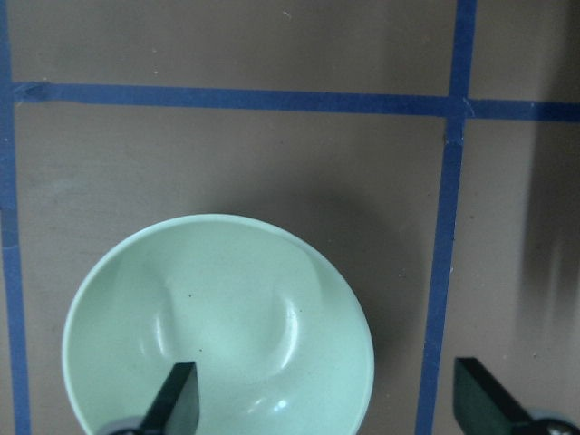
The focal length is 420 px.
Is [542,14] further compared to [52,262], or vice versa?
[52,262]

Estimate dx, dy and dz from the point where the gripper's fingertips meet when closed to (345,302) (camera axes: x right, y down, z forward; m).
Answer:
(0.011, -0.021, 0.021)

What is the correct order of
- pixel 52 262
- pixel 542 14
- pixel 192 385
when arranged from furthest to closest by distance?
1. pixel 52 262
2. pixel 542 14
3. pixel 192 385

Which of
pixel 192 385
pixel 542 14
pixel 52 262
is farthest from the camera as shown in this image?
pixel 52 262

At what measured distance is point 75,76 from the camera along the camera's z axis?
0.710 feet

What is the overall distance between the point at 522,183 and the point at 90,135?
0.227 meters

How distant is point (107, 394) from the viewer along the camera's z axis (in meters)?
0.199

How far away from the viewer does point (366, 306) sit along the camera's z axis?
0.759ft

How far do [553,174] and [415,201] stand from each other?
7.2 centimetres

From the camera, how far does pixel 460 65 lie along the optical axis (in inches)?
8.26

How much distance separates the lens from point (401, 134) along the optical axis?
0.216m

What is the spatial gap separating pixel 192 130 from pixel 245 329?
11.0 centimetres

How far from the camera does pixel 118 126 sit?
0.721 feet

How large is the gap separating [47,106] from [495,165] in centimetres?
23.4

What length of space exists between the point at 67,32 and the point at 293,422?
9.04 inches

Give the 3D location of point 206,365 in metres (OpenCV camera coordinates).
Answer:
(-0.047, 0.082, 0.232)

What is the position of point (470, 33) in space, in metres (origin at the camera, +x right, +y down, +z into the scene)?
(0.088, -0.091, 0.207)

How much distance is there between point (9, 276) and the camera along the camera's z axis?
235 millimetres

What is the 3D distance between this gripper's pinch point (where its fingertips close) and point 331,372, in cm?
5.0

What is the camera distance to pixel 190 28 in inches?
8.32

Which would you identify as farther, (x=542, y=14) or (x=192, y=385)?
(x=542, y=14)

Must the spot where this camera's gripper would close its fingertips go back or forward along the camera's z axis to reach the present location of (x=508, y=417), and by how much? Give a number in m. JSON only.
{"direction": "back", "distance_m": 0.051}

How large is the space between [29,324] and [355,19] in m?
0.244

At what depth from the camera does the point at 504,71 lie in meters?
0.210

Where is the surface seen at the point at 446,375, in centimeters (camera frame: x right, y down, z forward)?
(8.7, 8.9, 23.6)

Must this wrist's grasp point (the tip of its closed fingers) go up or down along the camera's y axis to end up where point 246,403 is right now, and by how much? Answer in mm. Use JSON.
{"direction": "down", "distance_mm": 43}

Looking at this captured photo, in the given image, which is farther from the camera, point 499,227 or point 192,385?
point 499,227
